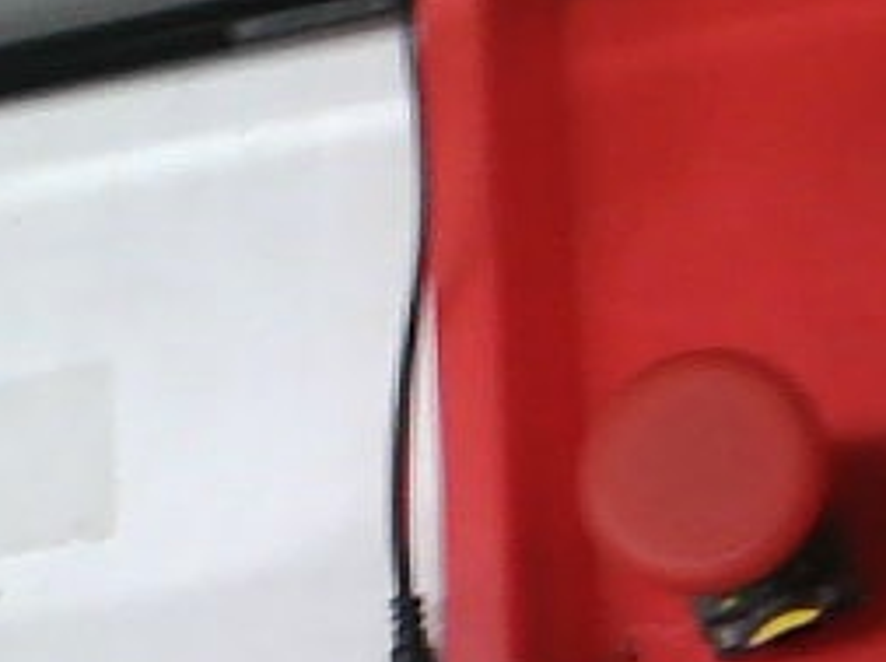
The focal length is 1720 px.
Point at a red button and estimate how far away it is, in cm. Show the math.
Position in the image: (705, 457)
Edge pixels: (621, 557), (792, 386)
Span in pixels = √((792 - 621)² + (557 - 386)²) = 242 px
True span ≈ 3.6 cm
Depth = focal length · true span / span in pixels = 1720 · 3.6 / 242 = 25.6 cm
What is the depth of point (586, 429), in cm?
34.5
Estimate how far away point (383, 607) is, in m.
0.351
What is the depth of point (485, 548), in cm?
31.5
